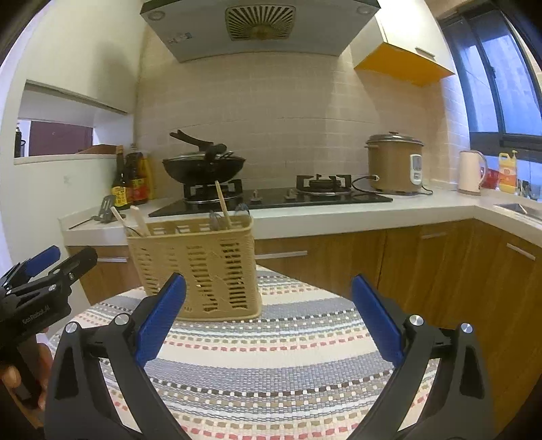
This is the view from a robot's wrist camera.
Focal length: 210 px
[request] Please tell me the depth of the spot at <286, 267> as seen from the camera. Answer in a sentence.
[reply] The camera sees the spot at <286, 267> at a depth of 50.3 centimeters.
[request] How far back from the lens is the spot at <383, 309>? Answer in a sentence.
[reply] From the look of it, the spot at <383, 309> is 7.6 centimeters from the camera.
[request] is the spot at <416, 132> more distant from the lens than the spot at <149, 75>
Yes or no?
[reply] Yes.
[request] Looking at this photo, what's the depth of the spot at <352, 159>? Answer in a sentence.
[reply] The camera sees the spot at <352, 159> at a depth of 102.1 centimeters.
